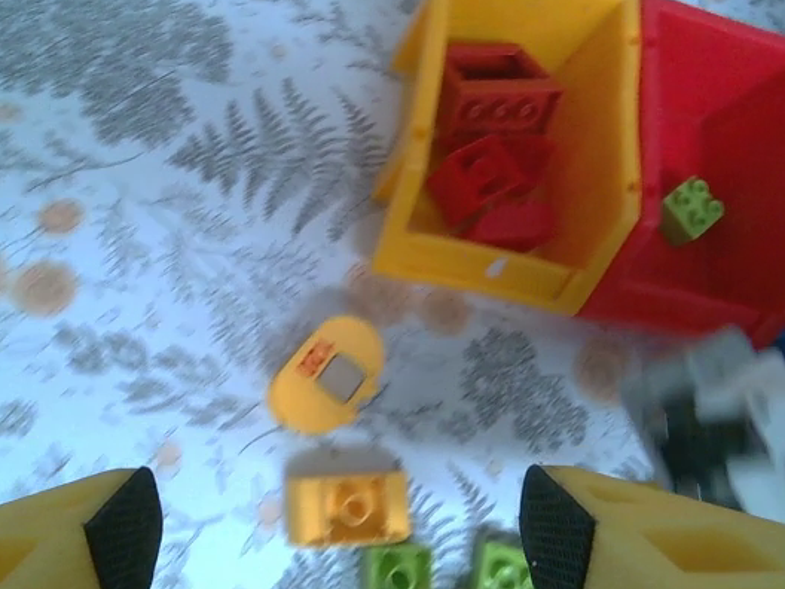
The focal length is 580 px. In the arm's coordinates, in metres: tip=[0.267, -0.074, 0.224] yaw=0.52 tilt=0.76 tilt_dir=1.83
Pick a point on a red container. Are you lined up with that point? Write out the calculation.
Red container: pixel (718, 121)
Where the gripper would land if lowered straight down: (240, 461)
Offset right in the image ≈ 0.313 m
Offset up in the image ≈ 0.214 m
Image right, in the arm's axes = (cos(yaw), sin(yaw)) = (cos(0.52), sin(0.52)) = (0.868, 0.497)
Image up, in the arm's axes = (-sin(yaw), cos(yaw)) = (-0.497, 0.868)
Move = offset right × image right + offset up × image up = 0.313 × (0.868, 0.497) + 0.214 × (-0.497, 0.868) = (0.165, 0.341) m
New position = tip + move = (0.267, -0.074) + (0.165, 0.341) = (0.432, 0.267) m
Distance to move = √(0.165² + 0.341²) = 0.379 m
Lined up (within 0.02 m)? 0.379 ≥ 0.02, so no
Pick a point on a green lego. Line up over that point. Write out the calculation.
Green lego: pixel (689, 210)
Where the gripper would land if lowered straight down: (240, 461)
Offset right in the image ≈ 0.273 m
Offset up in the image ≈ 0.146 m
Image right, in the arm's axes = (cos(yaw), sin(yaw)) = (cos(0.52), sin(0.52)) = (0.868, 0.497)
Image up, in the arm's axes = (-sin(yaw), cos(yaw)) = (-0.497, 0.868)
Move = offset right × image right + offset up × image up = 0.273 × (0.868, 0.497) + 0.146 × (-0.497, 0.868) = (0.164, 0.262) m
New position = tip + move = (0.267, -0.074) + (0.164, 0.262) = (0.431, 0.188) m
Distance to move = √(0.164² + 0.262²) = 0.309 m
Lined up before the move (within 0.02 m)? 0.309 ≥ 0.02, so no
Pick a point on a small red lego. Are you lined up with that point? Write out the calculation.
Small red lego: pixel (497, 91)
Where the gripper would land if lowered straight down: (240, 461)
Offset right in the image ≈ 0.126 m
Offset up in the image ≈ 0.188 m
Image right, in the arm's axes = (cos(yaw), sin(yaw)) = (cos(0.52), sin(0.52)) = (0.868, 0.497)
Image up, in the arm's axes = (-sin(yaw), cos(yaw)) = (-0.497, 0.868)
Move = offset right × image right + offset up × image up = 0.126 × (0.868, 0.497) + 0.188 × (-0.497, 0.868) = (0.016, 0.226) m
New position = tip + move = (0.267, -0.074) + (0.016, 0.226) = (0.283, 0.152) m
Distance to move = √(0.016² + 0.226²) = 0.227 m
Lined up (within 0.02 m)? 0.227 ≥ 0.02, so no
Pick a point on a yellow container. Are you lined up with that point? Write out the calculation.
Yellow container: pixel (577, 21)
Where the gripper would land if lowered straight down: (240, 461)
Offset right in the image ≈ 0.183 m
Offset up in the image ≈ 0.242 m
Image right, in the arm's axes = (cos(yaw), sin(yaw)) = (cos(0.52), sin(0.52)) = (0.868, 0.497)
Image up, in the arm's axes = (-sin(yaw), cos(yaw)) = (-0.497, 0.868)
Move = offset right × image right + offset up × image up = 0.183 × (0.868, 0.497) + 0.242 × (-0.497, 0.868) = (0.039, 0.301) m
New position = tip + move = (0.267, -0.074) + (0.039, 0.301) = (0.306, 0.227) m
Distance to move = √(0.039² + 0.301²) = 0.304 m
Lined up (within 0.02 m)? 0.304 ≥ 0.02, so no
